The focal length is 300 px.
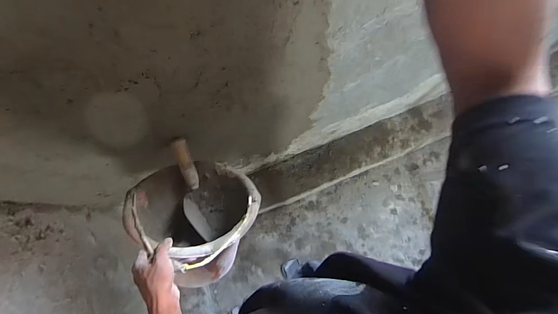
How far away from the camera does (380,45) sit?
69.8 cm

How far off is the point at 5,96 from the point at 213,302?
118.6cm

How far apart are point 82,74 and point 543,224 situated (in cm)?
52.4

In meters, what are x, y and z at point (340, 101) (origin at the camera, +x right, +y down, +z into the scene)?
(0.194, -0.176, 0.954)

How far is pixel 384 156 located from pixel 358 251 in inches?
18.50

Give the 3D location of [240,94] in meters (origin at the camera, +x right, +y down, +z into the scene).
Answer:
(-0.085, -0.137, 0.663)

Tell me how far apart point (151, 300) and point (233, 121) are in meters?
0.464

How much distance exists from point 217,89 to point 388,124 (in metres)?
1.070

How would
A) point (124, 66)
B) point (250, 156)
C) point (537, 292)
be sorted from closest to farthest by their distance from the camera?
1. point (537, 292)
2. point (124, 66)
3. point (250, 156)

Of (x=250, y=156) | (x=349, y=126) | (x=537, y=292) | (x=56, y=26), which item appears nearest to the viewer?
(x=537, y=292)

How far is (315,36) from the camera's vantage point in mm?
569

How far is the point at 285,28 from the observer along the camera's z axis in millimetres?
503

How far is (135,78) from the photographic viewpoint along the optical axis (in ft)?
1.556

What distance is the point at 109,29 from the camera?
374 mm

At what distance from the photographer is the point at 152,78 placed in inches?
19.36

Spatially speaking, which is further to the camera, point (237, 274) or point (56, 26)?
point (237, 274)

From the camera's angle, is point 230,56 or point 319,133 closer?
point 230,56

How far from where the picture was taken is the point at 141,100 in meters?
0.534

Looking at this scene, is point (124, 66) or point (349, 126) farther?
point (349, 126)

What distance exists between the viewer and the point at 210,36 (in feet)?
1.481

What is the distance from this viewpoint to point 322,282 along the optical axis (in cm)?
35.9

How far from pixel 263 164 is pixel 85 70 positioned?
94.8cm

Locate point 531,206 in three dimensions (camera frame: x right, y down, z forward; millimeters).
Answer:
(159, 31, 190)
